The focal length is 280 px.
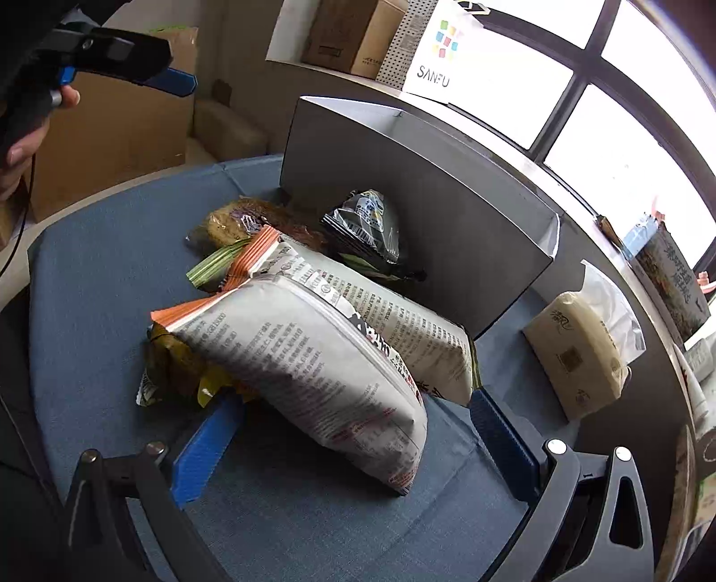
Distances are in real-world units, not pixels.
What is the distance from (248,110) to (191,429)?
1.042 meters

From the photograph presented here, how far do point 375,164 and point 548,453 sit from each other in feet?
0.775

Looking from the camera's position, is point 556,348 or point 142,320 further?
point 556,348

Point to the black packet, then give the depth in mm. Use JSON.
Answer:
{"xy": [367, 224], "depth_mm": 173}

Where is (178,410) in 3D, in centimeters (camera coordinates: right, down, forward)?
(-11.1, 6.4, 14.1)

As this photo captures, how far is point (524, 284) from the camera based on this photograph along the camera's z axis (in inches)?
7.04

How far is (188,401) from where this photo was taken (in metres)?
0.147

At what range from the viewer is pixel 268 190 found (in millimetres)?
305

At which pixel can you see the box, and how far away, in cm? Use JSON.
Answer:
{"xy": [403, 179], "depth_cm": 20.8}

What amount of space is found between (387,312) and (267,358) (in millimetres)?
80

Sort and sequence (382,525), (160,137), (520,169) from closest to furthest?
(382,525) < (520,169) < (160,137)

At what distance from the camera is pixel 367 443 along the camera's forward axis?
123 millimetres

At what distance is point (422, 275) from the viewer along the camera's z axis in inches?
8.62

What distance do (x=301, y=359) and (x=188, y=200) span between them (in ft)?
0.893

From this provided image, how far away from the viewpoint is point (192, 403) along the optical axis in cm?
14.7

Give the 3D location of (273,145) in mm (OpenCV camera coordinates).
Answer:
(-245, -505, 711)

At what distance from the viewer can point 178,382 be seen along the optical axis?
5.21 inches

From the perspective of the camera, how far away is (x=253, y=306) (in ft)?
0.306

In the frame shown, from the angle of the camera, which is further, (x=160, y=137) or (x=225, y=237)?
(x=160, y=137)
